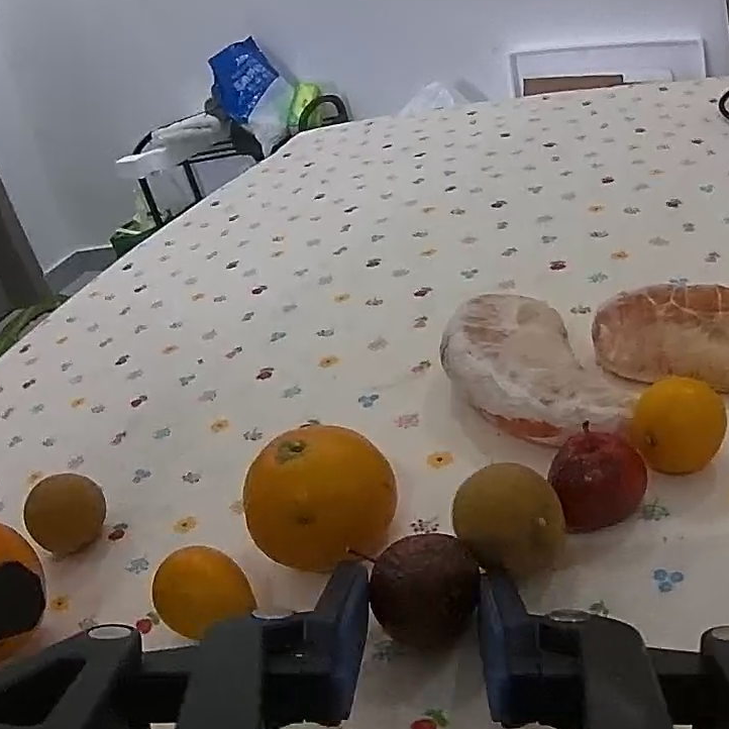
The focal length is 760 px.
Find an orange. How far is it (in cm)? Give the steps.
Position in the image: (319, 493)
Opposite edges: (247, 521), (393, 472)
Size in the image = sqrt((393 - 247)^2 + (521 - 472)^2) = 154 px
Actual size ≈ 3.9 cm
Distance = focal length * actual size / size in the image = 760 * 3.9 / 154 = 19.2 cm
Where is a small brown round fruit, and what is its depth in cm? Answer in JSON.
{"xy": [67, 502], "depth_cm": 21.7}
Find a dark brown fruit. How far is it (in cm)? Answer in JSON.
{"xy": [426, 580], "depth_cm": 14.5}
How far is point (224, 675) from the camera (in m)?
0.080
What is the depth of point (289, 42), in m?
1.845
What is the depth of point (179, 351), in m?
0.323
